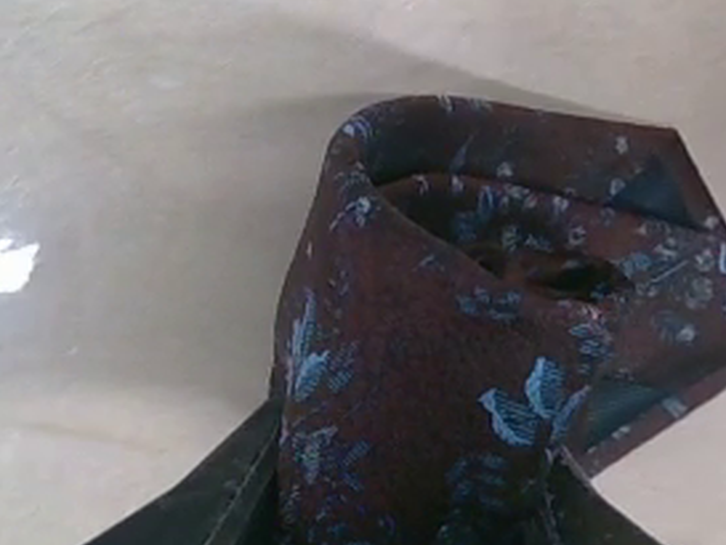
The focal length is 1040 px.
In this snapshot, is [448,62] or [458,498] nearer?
[458,498]

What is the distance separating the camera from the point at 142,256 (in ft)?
0.63

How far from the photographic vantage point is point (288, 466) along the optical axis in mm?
111

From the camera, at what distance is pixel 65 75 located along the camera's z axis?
7.14 inches

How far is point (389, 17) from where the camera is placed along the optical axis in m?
0.19

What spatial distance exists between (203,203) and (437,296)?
0.326 feet

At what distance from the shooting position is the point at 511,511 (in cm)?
10.2

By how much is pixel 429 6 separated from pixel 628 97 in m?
0.04

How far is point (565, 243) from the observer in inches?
7.11

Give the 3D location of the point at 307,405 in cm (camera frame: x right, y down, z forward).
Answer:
(-0.6, 1.4, 10.9)

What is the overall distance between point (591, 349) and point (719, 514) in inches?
6.11

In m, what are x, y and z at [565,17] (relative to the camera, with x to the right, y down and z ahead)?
(0.038, -0.048, 0.192)

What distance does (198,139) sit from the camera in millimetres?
188

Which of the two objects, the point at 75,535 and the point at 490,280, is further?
the point at 75,535

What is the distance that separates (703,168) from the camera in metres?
0.21

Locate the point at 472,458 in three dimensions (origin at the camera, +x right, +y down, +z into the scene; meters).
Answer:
(0.011, 0.018, 0.100)

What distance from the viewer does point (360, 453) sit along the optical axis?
104 mm

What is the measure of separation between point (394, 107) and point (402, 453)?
7.4cm
